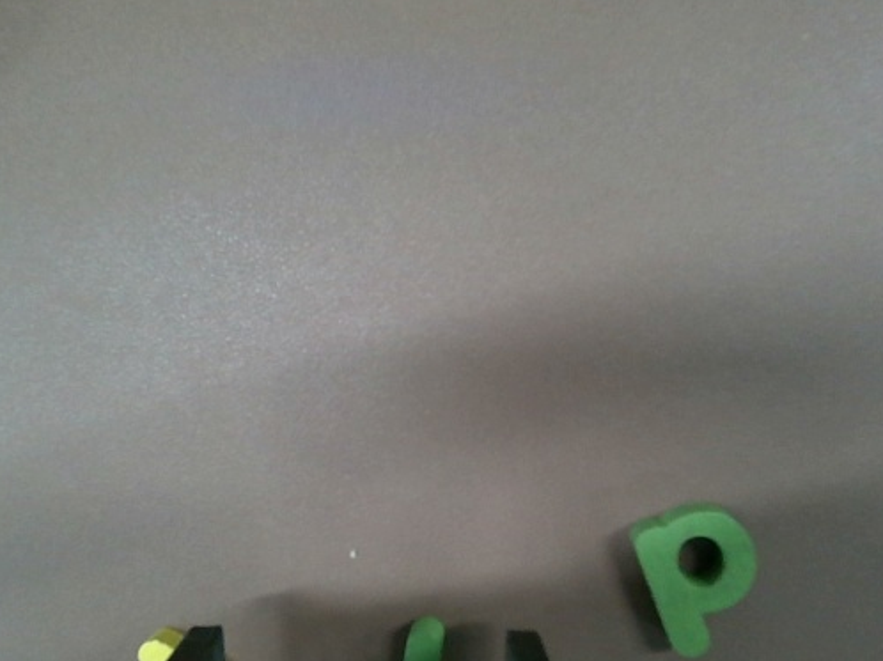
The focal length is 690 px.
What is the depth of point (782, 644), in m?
0.16
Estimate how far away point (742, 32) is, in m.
0.15
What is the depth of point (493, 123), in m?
0.15
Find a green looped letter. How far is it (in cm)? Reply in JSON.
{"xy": [687, 596], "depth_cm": 15.5}
